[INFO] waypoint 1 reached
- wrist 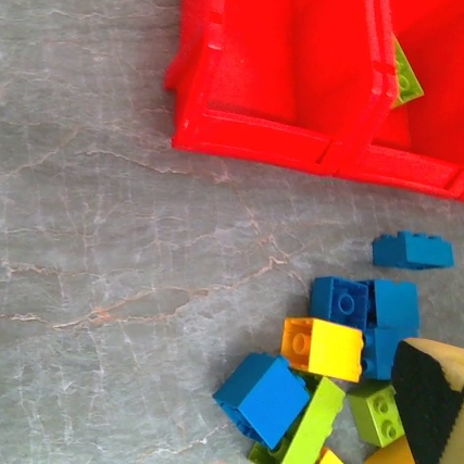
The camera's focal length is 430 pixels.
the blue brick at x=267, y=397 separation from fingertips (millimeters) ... 173
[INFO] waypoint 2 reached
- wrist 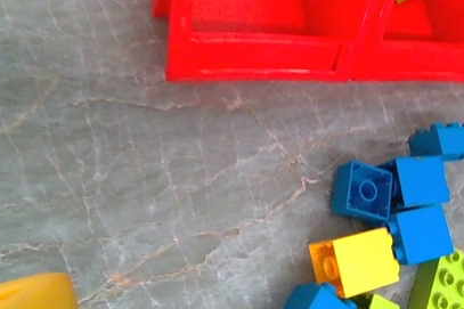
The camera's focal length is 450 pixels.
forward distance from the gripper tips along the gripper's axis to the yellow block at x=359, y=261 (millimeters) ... 129
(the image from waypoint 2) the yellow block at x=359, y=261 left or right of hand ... right
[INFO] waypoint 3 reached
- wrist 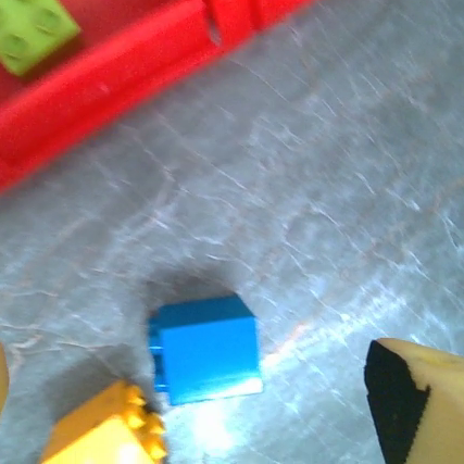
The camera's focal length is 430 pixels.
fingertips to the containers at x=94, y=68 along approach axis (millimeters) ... 79
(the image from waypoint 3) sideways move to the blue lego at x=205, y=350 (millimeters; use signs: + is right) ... +10
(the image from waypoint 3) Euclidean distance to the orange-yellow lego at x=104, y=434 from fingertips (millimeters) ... 95
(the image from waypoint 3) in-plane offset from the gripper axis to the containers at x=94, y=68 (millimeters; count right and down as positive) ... -30, -51
